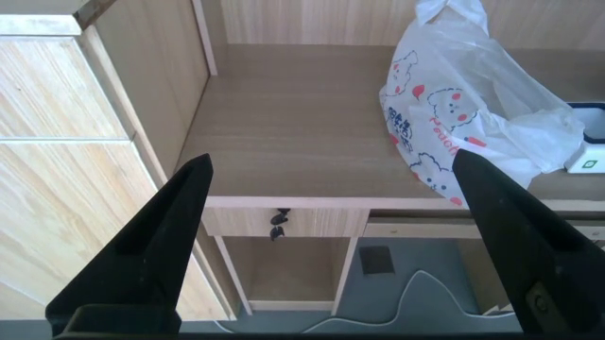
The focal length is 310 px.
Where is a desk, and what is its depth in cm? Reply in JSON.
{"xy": [283, 132], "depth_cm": 54.1}
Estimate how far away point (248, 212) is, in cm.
49.5
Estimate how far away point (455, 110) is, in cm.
39.8
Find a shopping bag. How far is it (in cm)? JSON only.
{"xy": [474, 104], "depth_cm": 38.2}
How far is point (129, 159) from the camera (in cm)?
40.4
